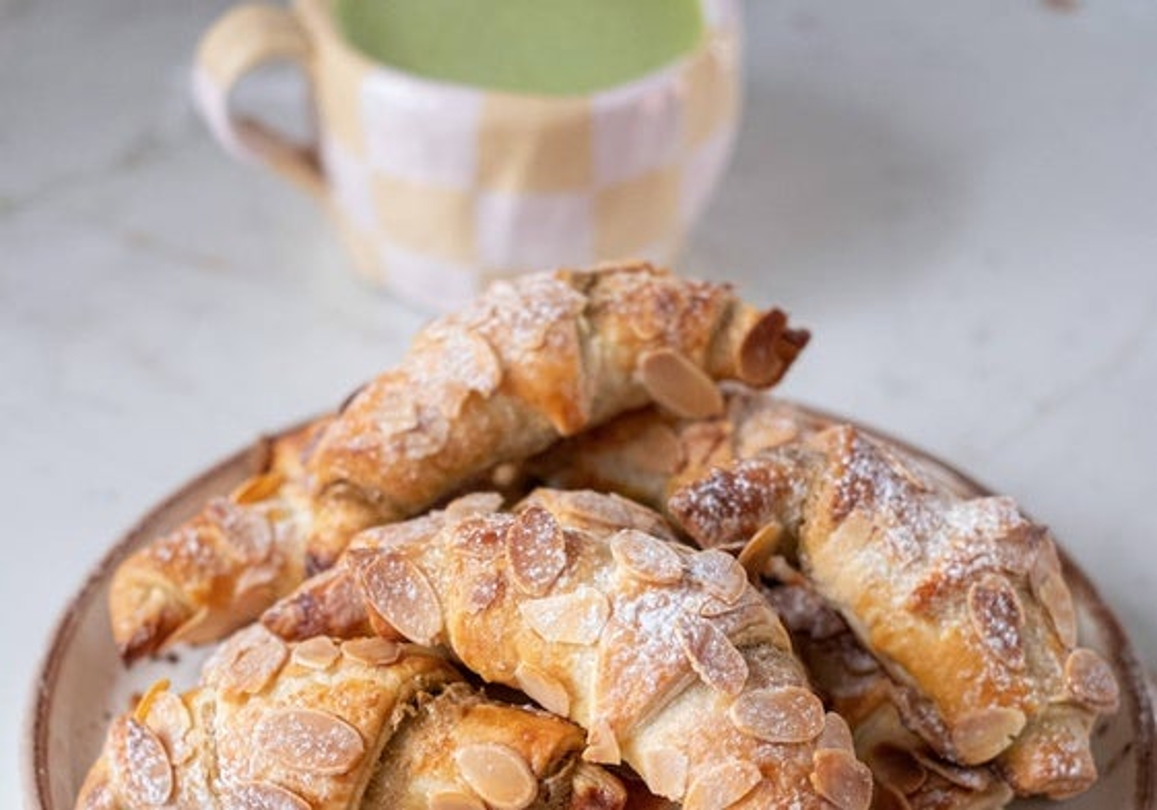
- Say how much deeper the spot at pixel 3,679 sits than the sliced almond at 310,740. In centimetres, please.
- About 14.0 centimeters.
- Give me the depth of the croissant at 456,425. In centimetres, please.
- About 47.9 centimeters.
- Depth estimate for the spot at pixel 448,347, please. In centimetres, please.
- About 48.5 centimeters.
